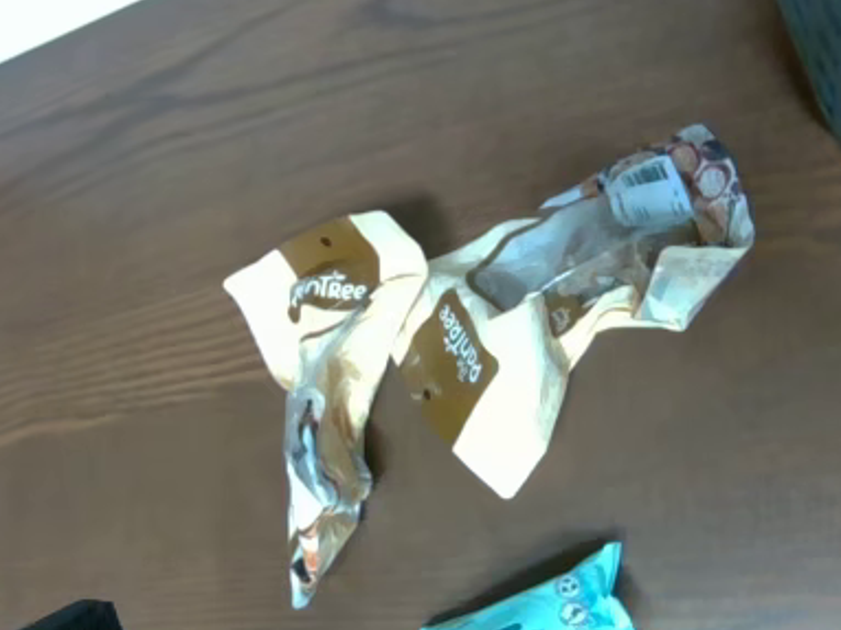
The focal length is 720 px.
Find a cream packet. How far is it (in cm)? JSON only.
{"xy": [635, 244], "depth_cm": 35.8}
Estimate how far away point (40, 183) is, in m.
0.587
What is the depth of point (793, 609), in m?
0.347
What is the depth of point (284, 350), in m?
0.452
